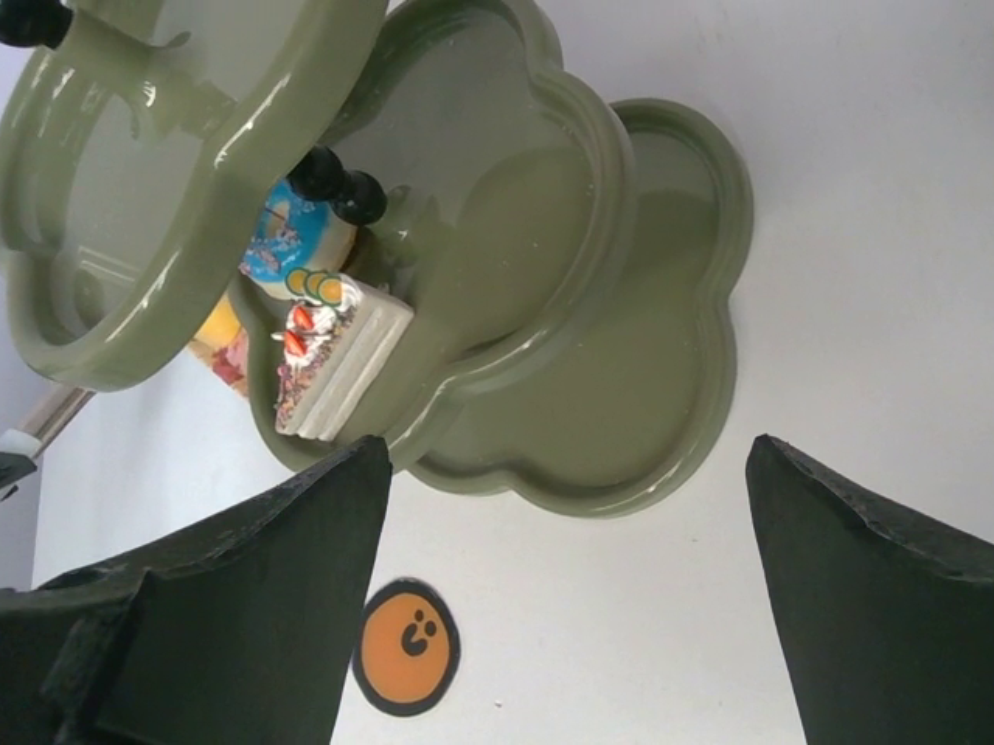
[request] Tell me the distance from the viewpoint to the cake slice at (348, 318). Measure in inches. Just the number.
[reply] 10.8
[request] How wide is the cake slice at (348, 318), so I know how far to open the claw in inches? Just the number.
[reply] 1.6
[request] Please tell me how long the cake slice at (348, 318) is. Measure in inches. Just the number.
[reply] 2.8
